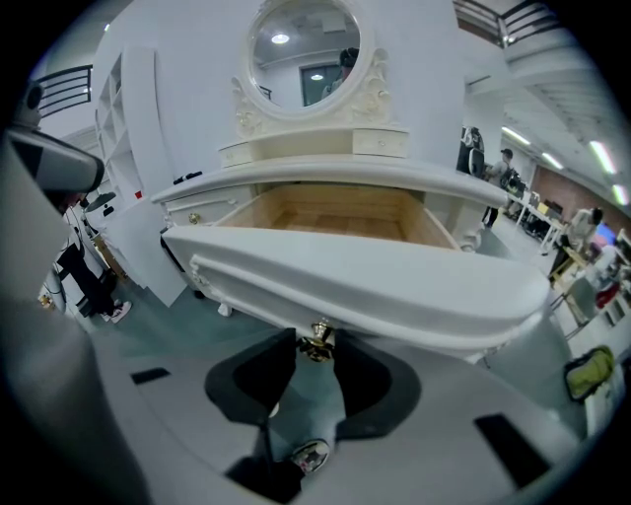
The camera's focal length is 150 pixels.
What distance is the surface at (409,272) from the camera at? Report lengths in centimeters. 7.6
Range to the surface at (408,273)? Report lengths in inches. 3.0
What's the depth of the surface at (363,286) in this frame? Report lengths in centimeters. 7.4
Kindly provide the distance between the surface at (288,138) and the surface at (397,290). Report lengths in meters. 0.608
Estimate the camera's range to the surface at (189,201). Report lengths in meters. 0.320
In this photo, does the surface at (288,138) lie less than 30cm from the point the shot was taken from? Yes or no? no
